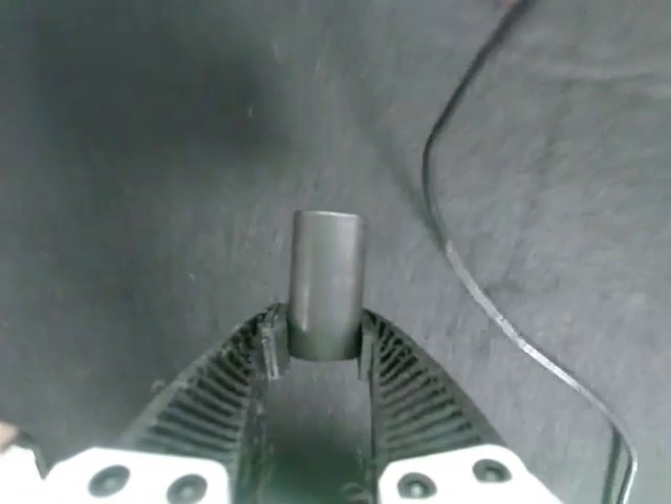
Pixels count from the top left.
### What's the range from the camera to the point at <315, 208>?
About 200 mm.

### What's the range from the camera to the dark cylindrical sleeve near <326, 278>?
About 118 mm.

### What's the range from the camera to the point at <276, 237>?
About 206 mm.

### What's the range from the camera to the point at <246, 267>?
About 210 mm.

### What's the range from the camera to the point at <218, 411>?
About 91 mm.

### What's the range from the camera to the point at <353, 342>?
About 122 mm.

